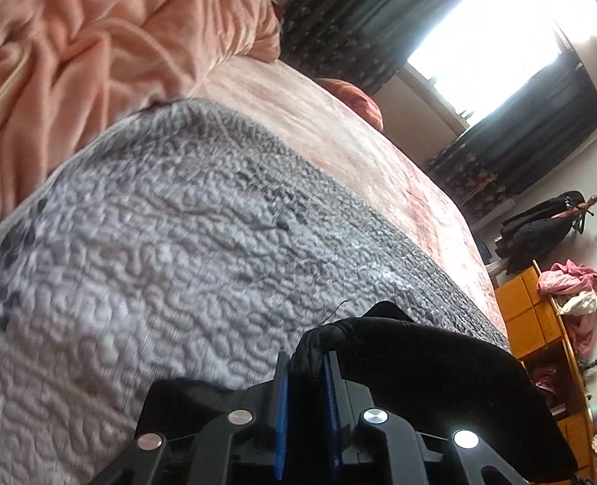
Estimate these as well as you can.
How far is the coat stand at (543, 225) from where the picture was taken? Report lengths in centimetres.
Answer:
207.1 centimetres.
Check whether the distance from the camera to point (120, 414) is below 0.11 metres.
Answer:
No.
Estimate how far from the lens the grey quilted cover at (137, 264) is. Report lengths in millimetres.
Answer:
286 millimetres.
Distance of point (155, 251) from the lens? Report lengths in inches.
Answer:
12.1 inches.
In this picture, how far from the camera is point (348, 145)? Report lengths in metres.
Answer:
0.961 metres.
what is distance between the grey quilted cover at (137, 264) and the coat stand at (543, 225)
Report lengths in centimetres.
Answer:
303.5 centimetres.
